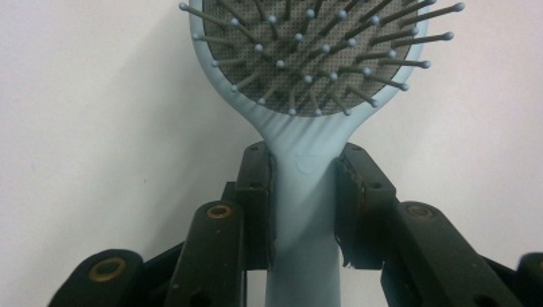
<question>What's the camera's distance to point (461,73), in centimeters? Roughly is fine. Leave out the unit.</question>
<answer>18</answer>
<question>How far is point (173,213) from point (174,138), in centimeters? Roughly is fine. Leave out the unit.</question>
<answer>4</answer>
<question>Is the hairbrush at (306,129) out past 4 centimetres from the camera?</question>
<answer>Yes.</answer>
